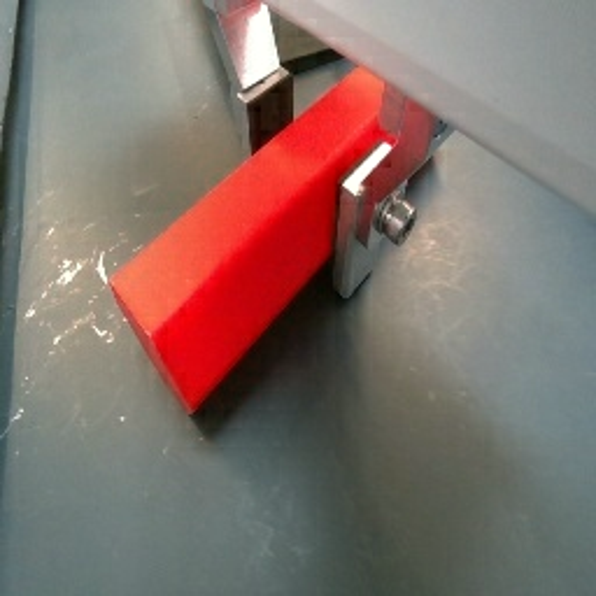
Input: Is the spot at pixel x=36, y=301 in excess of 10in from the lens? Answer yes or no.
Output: no
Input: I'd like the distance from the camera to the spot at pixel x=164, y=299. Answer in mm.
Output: 103mm
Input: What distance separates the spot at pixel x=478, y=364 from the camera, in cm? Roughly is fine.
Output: 13cm
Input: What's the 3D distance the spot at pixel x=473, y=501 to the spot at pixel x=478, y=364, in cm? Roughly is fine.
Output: 4cm
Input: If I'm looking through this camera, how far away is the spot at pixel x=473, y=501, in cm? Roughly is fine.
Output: 11cm
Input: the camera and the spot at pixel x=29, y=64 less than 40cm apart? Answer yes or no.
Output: yes
